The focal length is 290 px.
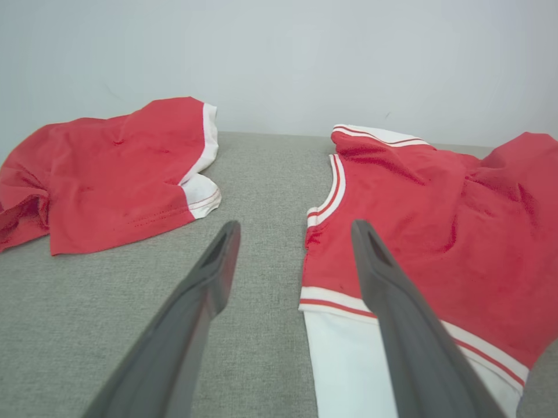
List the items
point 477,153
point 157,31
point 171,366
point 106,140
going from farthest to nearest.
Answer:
point 157,31 > point 477,153 > point 106,140 > point 171,366

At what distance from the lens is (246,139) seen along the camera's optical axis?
0.433m

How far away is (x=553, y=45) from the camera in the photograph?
54.1 centimetres

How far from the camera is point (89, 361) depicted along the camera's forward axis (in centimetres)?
17.0

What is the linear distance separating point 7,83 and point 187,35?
0.368 metres

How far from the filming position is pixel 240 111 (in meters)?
0.600

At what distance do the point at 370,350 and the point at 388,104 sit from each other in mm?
561

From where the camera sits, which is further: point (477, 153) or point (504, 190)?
point (477, 153)

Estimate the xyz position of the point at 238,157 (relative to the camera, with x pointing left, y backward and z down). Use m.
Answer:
(0.051, -0.372, -0.068)

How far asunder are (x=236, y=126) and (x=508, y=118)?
62.8cm

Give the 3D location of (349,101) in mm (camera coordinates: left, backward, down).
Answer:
(-151, -596, -229)

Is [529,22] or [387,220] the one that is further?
[529,22]

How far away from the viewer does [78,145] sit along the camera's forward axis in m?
0.332

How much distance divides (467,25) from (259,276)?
0.638 metres

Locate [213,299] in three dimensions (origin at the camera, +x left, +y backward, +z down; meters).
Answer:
(0.020, -0.085, 0.028)

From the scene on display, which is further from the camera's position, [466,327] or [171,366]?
[466,327]

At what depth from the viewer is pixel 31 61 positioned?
20.99 inches

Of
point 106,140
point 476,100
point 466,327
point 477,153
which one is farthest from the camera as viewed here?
point 476,100

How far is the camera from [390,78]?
572 mm

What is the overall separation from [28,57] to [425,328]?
2.467 feet

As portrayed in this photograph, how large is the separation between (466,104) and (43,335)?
0.779 meters

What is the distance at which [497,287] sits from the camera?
0.205 metres

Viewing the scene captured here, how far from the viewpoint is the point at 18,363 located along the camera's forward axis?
167 mm
